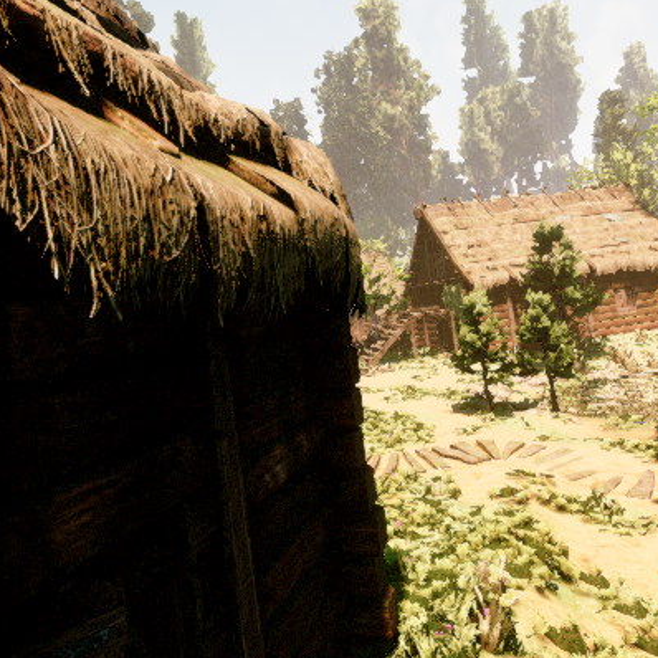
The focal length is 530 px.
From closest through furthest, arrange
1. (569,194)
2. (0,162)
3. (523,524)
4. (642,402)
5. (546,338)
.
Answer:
1. (0,162)
2. (523,524)
3. (546,338)
4. (642,402)
5. (569,194)

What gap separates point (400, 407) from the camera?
17595 mm

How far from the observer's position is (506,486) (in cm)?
992

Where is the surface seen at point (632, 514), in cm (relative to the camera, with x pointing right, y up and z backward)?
(491, -299, -909)

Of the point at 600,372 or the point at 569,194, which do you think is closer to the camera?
the point at 600,372

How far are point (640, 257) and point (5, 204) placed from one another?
29824mm

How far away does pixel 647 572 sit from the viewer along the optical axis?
7.36 m

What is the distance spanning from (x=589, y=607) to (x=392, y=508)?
132 inches

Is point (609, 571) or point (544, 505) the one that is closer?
point (609, 571)

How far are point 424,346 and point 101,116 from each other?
99.9ft

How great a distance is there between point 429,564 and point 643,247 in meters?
25.5

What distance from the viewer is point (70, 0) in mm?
3140

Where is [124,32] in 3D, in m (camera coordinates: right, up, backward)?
(-1.75, 2.54, -4.29)

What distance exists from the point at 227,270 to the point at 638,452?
12466mm

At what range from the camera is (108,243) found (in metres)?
1.36

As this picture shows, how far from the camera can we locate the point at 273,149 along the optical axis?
3.89m

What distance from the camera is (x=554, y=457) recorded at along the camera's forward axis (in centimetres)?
1180

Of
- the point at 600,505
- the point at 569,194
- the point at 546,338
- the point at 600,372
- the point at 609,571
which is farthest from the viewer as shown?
the point at 569,194

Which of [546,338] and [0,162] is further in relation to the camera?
[546,338]

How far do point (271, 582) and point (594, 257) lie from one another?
2677 centimetres

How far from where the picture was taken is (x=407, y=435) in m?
14.6

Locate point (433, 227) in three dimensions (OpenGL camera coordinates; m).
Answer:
(5.35, 5.35, -27.42)

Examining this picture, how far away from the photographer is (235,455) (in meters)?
3.16
